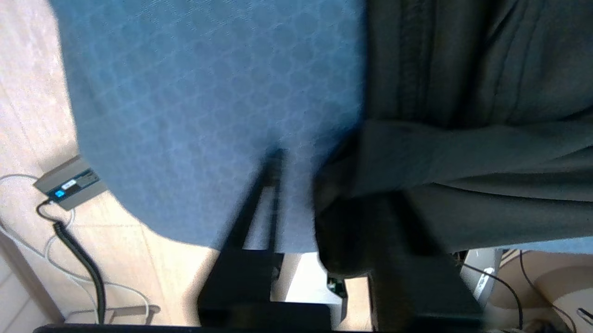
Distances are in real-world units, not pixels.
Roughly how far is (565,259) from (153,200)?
1470 mm

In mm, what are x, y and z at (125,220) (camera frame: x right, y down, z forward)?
(-498, 147, 871)

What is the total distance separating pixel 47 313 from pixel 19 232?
0.358 metres

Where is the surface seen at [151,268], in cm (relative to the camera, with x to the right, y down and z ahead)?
(-48.3, 33.0, 99.7)

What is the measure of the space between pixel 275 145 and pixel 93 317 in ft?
4.290

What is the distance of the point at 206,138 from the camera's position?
0.131m

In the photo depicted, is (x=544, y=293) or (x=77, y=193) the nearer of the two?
(x=77, y=193)

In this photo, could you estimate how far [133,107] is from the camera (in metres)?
0.126

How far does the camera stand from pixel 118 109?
0.128m

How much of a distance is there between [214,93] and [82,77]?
56 millimetres

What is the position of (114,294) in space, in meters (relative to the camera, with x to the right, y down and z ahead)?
(-0.645, 0.444, 1.060)

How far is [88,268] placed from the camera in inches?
37.50

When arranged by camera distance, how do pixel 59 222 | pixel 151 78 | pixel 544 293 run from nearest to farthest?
pixel 151 78 < pixel 59 222 < pixel 544 293

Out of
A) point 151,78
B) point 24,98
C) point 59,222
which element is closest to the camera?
point 151,78

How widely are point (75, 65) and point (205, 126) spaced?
0.057 metres

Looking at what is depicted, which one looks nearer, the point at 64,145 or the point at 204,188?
the point at 204,188

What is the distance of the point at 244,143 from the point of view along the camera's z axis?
0.433 feet

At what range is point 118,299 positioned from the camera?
1.074 metres

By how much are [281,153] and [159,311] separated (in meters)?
1.239

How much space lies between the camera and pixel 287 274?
0.673 m

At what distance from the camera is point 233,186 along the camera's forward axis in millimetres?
148

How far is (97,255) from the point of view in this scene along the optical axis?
949 mm
